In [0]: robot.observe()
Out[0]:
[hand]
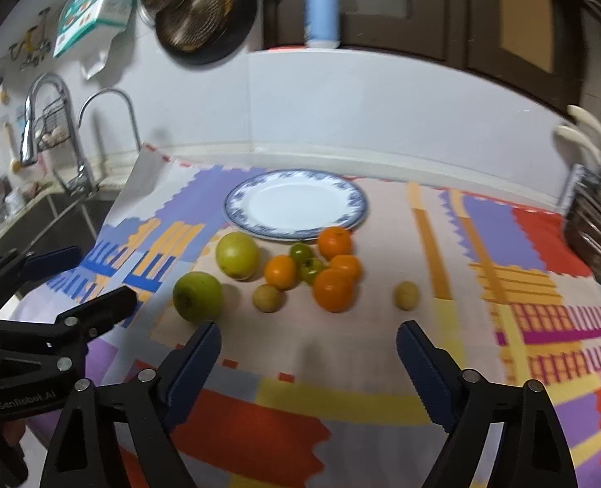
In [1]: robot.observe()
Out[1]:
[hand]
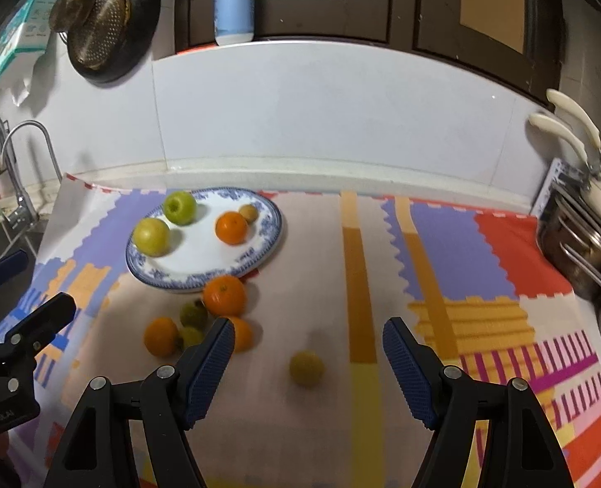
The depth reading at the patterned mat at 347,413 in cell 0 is 16.1 cm.
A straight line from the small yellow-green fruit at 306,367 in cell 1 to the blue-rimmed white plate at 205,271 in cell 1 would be 16.1 cm long.
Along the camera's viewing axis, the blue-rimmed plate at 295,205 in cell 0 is 39.4 cm out.
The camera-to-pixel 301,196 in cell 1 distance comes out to 39.2 cm.
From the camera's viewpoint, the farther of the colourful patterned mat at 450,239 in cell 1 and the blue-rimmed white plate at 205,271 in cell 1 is the colourful patterned mat.
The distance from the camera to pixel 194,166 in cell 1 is 40.4 cm.
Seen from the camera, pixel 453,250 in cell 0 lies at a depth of 30.9 cm.
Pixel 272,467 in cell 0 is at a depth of 12.7 cm.
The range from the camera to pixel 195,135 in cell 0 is 49.4 cm.
